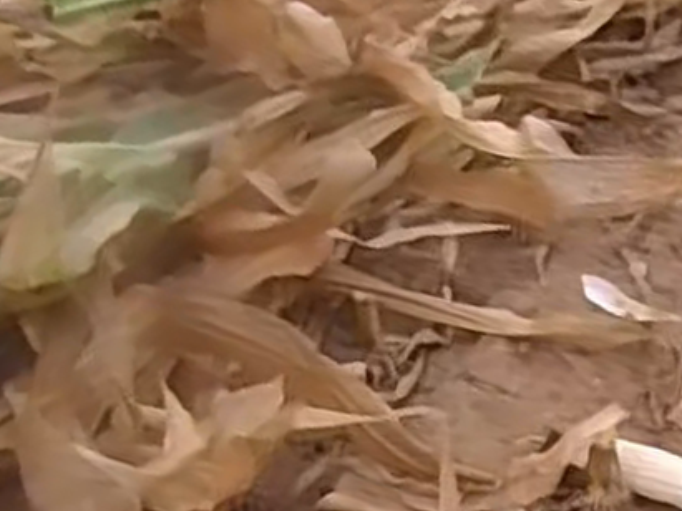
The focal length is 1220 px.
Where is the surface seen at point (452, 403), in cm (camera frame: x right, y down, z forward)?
(13.7, 18.4, 151.1)

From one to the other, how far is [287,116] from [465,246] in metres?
0.384

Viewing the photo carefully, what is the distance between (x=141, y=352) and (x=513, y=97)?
993 mm

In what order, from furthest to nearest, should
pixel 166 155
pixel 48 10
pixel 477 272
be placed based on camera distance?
pixel 477 272, pixel 48 10, pixel 166 155

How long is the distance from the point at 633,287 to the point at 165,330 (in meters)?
0.727

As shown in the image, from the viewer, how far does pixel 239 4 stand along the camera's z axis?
1788mm

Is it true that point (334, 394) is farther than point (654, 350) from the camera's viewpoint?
No

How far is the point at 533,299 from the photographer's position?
1690 millimetres

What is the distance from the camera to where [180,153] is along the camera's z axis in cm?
149.2

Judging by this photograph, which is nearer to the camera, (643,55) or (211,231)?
(211,231)

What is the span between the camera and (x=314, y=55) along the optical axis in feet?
5.628

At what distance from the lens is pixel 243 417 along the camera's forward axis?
95.6 centimetres

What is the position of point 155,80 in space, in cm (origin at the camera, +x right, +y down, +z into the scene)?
(-26.1, -24.7, 179.5)

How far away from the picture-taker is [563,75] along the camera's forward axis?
2.303m

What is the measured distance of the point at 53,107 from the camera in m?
1.700

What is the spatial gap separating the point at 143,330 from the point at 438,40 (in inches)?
33.01

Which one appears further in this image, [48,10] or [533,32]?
[533,32]

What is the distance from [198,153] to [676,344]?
0.670 metres

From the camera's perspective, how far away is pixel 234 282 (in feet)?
5.220

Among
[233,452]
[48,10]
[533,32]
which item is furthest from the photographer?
[533,32]

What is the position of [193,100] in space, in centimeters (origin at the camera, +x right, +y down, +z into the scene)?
(-21.4, -22.7, 185.2)

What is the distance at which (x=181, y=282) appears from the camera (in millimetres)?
1574

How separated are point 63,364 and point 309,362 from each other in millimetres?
274
